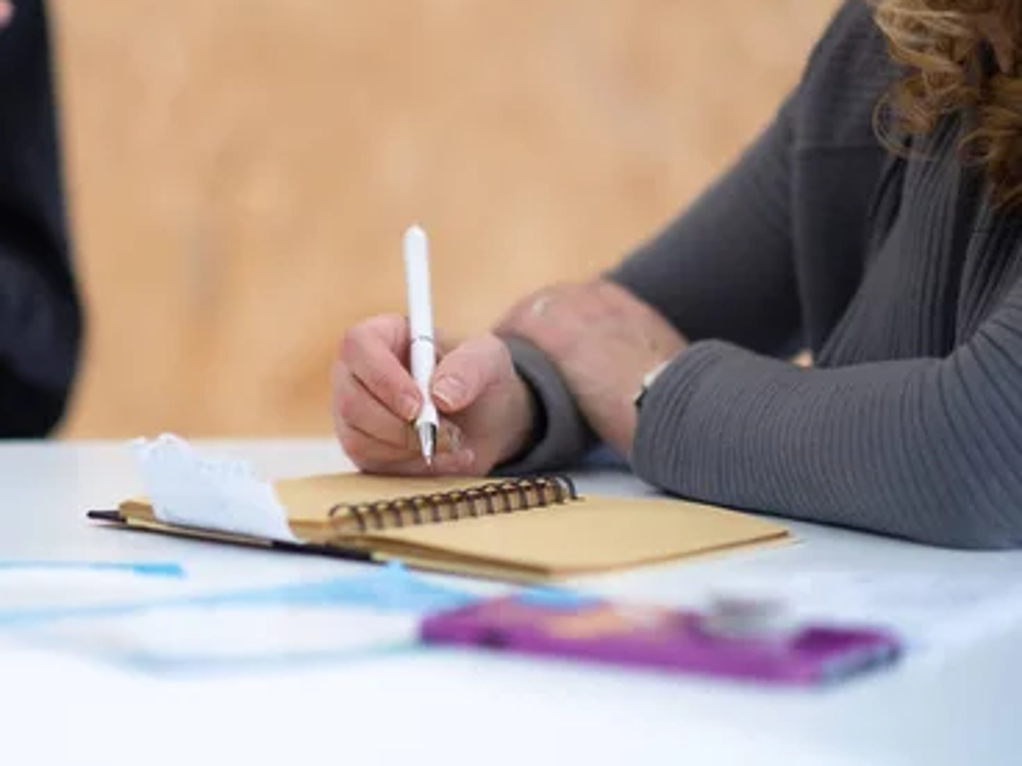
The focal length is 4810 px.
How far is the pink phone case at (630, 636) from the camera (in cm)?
206.4
